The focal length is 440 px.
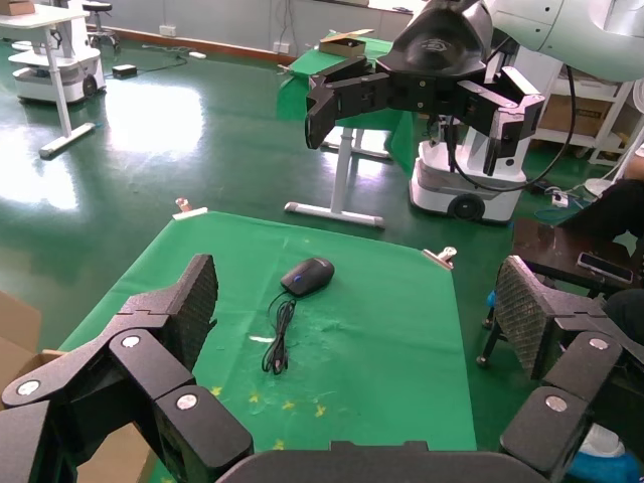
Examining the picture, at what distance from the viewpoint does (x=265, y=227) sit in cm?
90.5

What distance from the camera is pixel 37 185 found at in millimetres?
2170

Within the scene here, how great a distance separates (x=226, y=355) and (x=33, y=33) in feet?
8.196

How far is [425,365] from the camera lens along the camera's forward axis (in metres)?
0.640

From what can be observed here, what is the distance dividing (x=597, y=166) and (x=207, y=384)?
3.445 meters

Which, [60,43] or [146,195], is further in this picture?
[60,43]

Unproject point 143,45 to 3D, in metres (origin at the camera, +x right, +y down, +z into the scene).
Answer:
(-1.842, -2.020, 4.548)

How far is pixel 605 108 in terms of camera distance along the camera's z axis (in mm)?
3040

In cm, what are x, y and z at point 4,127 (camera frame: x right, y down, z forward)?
(-194.5, -70.0, 270.3)

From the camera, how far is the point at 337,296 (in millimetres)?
751

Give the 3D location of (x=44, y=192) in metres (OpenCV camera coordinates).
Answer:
(-1.332, -0.234, 2.117)

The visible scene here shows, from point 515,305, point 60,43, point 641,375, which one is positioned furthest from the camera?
point 60,43

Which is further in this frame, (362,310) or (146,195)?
(146,195)

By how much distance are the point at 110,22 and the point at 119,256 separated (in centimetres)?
359.5

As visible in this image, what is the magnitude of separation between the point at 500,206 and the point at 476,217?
13.6cm

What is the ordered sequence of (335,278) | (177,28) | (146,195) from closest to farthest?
1. (335,278)
2. (146,195)
3. (177,28)

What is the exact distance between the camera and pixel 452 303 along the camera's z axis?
0.763 m

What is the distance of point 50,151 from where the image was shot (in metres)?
2.412

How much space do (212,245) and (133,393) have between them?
0.752 metres

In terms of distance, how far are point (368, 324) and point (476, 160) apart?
1.764m

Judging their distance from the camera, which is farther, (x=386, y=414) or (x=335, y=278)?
(x=335, y=278)

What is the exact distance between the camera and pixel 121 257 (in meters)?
1.768

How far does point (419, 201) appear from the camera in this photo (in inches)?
93.03
